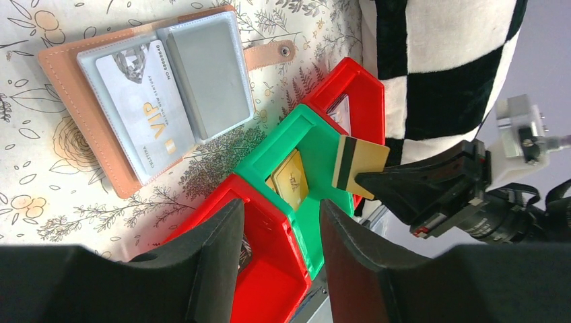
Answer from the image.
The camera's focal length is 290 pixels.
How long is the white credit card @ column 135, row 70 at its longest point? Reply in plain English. Roughly 8.8cm.
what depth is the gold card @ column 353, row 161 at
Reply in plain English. It's about 32.2cm away.
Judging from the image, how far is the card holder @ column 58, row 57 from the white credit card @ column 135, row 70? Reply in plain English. roughly 4.2cm
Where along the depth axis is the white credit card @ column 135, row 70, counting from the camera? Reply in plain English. Maybe 19.2cm.
